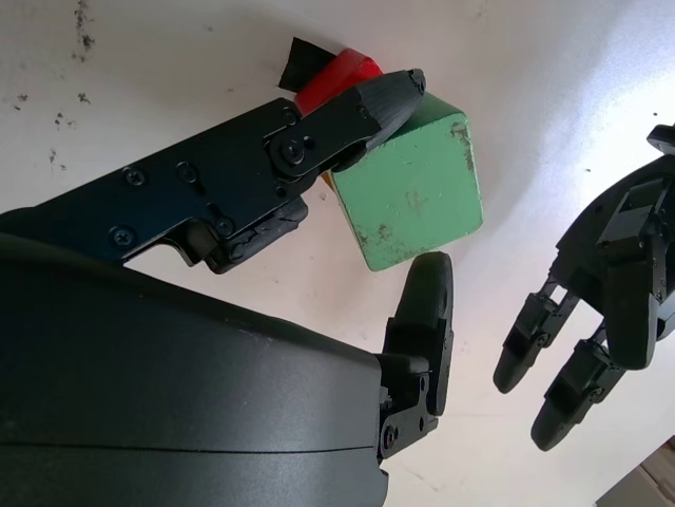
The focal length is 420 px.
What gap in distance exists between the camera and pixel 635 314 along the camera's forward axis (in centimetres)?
20.6

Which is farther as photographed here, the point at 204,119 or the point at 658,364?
the point at 658,364

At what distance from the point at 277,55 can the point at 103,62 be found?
97mm

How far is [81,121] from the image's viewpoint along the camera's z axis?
0.793 ft

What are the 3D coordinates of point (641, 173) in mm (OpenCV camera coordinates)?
(181, -49, 251)

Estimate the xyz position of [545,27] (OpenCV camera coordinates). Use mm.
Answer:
(129, -146, 266)

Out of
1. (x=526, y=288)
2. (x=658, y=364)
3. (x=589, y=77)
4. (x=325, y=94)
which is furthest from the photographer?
(x=658, y=364)

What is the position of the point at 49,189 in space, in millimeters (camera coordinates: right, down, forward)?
(-187, -41, 258)

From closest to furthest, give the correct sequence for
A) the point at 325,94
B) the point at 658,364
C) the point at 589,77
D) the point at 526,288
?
the point at 325,94, the point at 589,77, the point at 526,288, the point at 658,364

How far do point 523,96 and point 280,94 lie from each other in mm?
168

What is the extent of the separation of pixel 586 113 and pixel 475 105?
0.092m

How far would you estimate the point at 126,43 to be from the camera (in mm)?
226

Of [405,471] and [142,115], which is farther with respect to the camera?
[405,471]

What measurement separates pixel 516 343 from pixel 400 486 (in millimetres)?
318

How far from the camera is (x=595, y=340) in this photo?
0.893 ft

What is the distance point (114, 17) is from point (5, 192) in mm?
129

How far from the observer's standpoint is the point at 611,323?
0.701 feet

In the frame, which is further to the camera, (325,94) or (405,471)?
(405,471)

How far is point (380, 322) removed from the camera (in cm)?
37.4

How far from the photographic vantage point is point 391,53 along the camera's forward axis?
256 mm

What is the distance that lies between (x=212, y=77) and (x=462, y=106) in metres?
0.163

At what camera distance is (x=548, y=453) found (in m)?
0.563

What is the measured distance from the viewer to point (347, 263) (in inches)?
13.11
